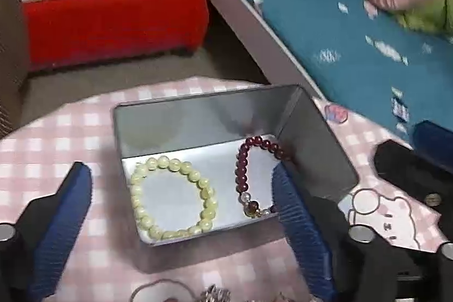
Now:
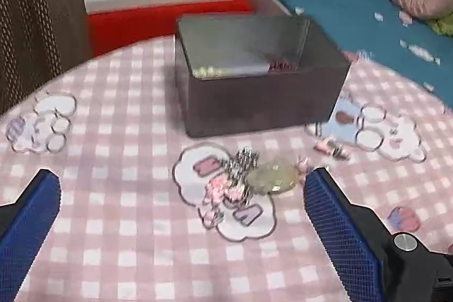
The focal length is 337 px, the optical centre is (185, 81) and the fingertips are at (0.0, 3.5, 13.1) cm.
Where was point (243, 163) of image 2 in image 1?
out of view
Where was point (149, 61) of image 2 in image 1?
[79, 140]
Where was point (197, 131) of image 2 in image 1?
[151, 266]
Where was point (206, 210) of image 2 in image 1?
out of view
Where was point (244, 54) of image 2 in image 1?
[209, 129]
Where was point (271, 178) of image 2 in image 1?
out of view
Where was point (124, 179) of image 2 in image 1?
out of view
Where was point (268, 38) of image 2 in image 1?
[241, 112]
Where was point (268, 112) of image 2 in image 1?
[240, 231]
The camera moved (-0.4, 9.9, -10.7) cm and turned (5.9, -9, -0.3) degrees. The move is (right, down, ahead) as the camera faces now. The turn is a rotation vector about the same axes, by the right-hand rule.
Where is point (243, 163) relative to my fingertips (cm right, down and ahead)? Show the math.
Match in image 1: out of view, so can't triangulate
Estimated depth: about 27.3 cm
Right of the camera: about 4.9 cm
Down from the camera: about 6.8 cm
Offset = (right, down, depth) - fingertips = (4.9, 6.8, 27.3) - (0.0, 3.5, 13.1) = (4.9, 3.3, 14.2) cm
If I closed now, would that point be between the fingertips? no
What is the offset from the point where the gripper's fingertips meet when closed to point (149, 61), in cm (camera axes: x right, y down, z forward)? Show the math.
Match in image 1: (79, 140)
Lens distortion: small
Without the rotation = (79, 140) rotated by (-5.9, 9, 0.3) degrees = (133, 173)
Disparity in y = 173 - 61 = 112 px
Pixels from centre = 173 - 81 = 92 px
Depth = (focal length * move down - pixels from centre * move ahead) / disparity = (337 * 9.9 - 92 * (-10.7)) / 112 = (3336.3 - (-984.4)) / 112 = 4320.7 / 112 = 38.6 cm
Right of the camera = (x - centre x) * depth / focal length = (149 - 185) * 38.6 / 337 = -4.1 cm
Down from the camera = (y - centre y) * depth / focal length = (61 - 81) * 38.6 / 337 = -2.3 cm
Offset = (right, down, depth) - fingertips = (-4.1, -2.3, 38.6) - (0.0, 3.5, 13.1) = (-4.1, -5.8, 25.5) cm
If I closed now, would that point be between the fingertips? no
